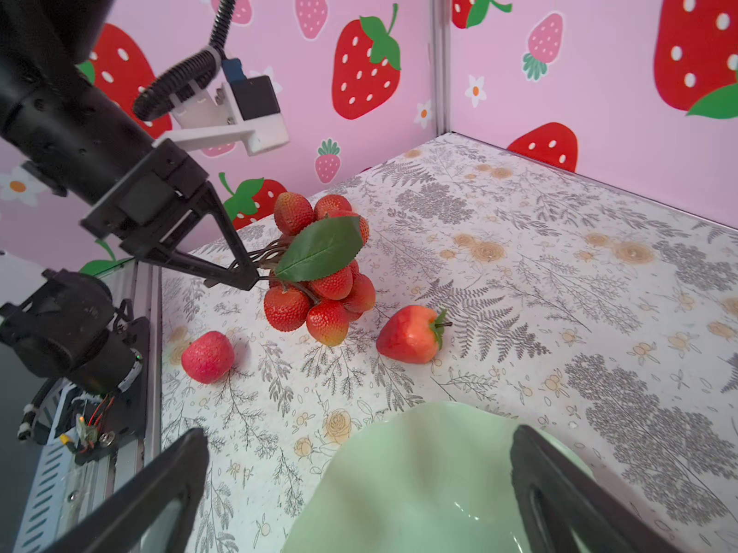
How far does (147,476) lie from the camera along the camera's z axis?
0.236 ft

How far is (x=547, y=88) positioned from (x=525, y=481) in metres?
0.67

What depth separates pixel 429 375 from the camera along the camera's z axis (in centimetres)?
34.3

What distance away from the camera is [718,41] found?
37.4 centimetres

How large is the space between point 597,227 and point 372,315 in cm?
34.6

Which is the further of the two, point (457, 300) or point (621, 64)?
point (621, 64)

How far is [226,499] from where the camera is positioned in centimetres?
29.2

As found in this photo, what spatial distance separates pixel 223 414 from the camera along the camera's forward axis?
1.157 ft

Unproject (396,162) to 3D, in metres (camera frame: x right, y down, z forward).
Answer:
(0.063, -0.252, 0.724)

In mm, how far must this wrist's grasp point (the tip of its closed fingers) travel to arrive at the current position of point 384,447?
169

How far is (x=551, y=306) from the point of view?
375mm

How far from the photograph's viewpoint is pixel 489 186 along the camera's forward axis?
581 millimetres

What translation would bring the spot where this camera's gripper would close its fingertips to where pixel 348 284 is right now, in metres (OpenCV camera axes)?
(-0.012, -0.043, 0.127)

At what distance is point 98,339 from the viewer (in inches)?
14.34

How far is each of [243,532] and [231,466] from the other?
2.27 inches

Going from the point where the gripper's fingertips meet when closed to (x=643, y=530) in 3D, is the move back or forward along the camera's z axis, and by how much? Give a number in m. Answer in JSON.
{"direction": "back", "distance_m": 0.034}

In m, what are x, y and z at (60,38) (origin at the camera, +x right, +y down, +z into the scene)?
(-0.151, -0.109, 0.143)

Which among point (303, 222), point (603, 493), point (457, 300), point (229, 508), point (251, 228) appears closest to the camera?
point (603, 493)

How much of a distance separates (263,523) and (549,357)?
12.31 inches

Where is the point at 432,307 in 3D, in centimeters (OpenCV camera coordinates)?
(8.2, 3.7, 40.8)

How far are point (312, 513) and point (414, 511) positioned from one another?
8.0 centimetres

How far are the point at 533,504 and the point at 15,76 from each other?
0.888 feet

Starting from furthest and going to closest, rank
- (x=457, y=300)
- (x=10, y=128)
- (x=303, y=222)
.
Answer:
(x=457, y=300) → (x=303, y=222) → (x=10, y=128)

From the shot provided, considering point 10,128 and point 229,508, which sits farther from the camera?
point 229,508

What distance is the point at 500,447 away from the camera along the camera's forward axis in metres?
0.24

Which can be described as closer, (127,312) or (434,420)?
(434,420)

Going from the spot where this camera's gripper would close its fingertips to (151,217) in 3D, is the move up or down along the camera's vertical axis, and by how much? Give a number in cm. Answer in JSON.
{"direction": "up", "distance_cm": 7.9}
